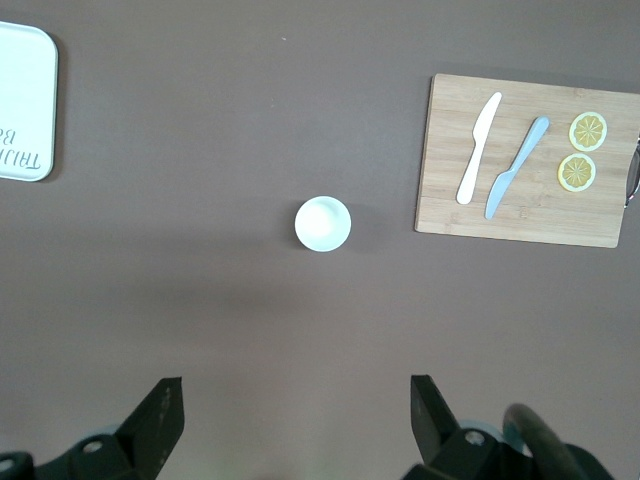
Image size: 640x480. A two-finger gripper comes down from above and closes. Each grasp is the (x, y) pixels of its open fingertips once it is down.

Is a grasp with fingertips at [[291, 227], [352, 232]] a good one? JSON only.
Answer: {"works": true}

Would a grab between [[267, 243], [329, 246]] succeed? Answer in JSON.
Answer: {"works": false, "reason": "finger_hits_object"}

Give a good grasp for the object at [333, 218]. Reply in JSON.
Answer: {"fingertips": [[293, 231], [351, 211]]}

